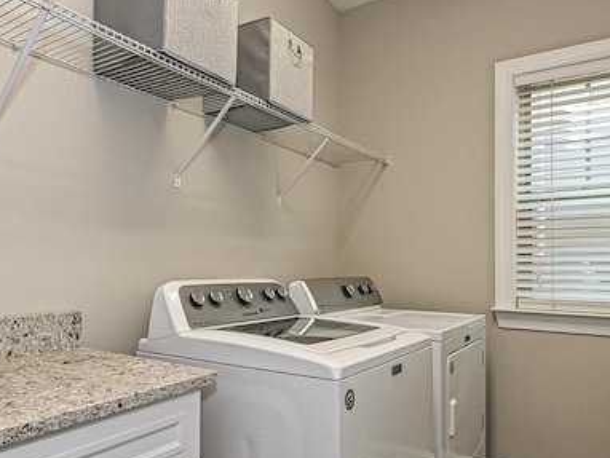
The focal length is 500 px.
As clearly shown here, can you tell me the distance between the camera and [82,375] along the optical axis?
107 cm

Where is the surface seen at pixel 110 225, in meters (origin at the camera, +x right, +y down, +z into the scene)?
(-0.64, -0.01, 1.62)

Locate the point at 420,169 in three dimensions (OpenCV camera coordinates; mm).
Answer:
(621, -313, 2890)

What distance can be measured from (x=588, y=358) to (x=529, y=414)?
384 millimetres

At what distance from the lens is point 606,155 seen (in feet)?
8.16

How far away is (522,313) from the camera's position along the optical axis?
256 cm

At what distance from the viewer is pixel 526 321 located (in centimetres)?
256

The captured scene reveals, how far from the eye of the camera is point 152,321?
159 cm

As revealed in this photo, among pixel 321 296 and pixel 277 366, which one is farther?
pixel 321 296

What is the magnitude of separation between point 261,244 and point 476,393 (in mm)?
1171

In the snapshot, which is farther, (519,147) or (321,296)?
(519,147)

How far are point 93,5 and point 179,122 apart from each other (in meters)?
0.47

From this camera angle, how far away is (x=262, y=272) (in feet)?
7.78

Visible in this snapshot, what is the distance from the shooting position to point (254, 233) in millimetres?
2331

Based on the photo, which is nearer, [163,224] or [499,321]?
[163,224]

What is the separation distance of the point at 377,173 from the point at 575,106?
0.99m

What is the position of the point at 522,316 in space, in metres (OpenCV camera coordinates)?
(1.06, 0.44, 2.57)

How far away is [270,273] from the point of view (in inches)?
95.6

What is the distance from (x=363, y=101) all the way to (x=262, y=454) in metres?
2.30

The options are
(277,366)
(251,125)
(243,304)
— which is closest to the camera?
(277,366)

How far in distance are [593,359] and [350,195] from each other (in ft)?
4.88

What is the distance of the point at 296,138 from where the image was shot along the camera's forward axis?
8.03ft

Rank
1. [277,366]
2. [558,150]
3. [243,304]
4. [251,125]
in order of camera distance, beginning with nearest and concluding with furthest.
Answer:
[277,366] < [243,304] < [251,125] < [558,150]
